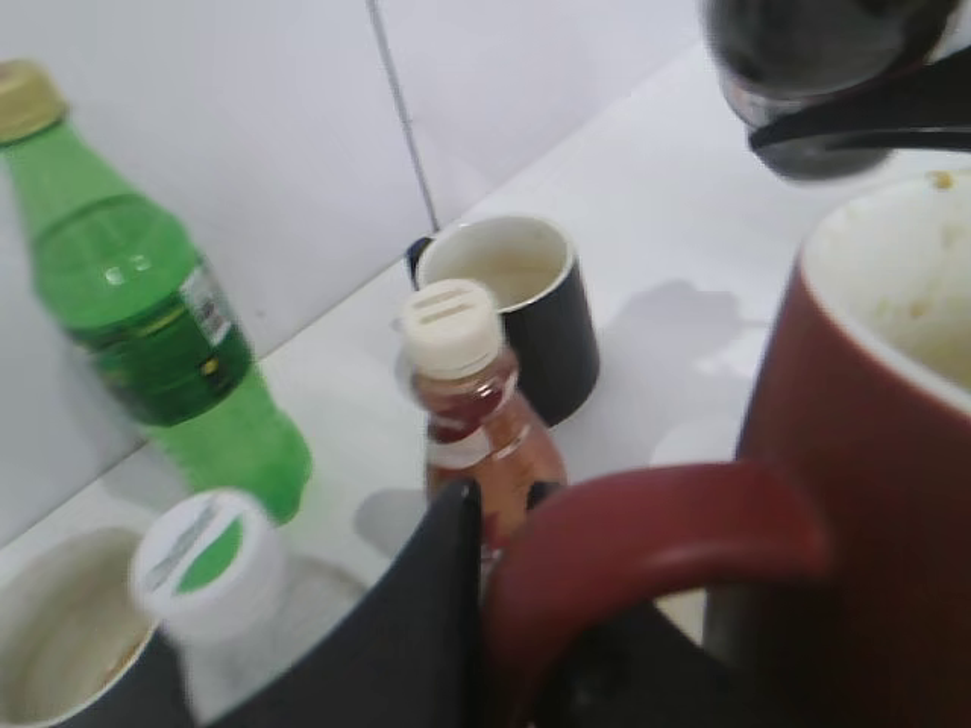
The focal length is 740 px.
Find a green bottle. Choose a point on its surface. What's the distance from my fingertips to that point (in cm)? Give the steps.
Where the fingertips would meet: at (502, 559), depth ≈ 12.0 cm
Green bottle: at (123, 279), depth ≈ 27.9 cm
Forward = object depth − fingertip depth = 27.9 − 12.0 = 15.9 cm
Right of the fingertips ≈ -13.7 cm
Down from the fingertips ≈ -5.7 cm
Distance = √(forward² + right² + down²) = √(15.9² + (-13.7)² + (-5.7)²) = 21.7 cm
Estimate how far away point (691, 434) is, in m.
0.378
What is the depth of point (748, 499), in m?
0.075
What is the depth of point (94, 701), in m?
0.246
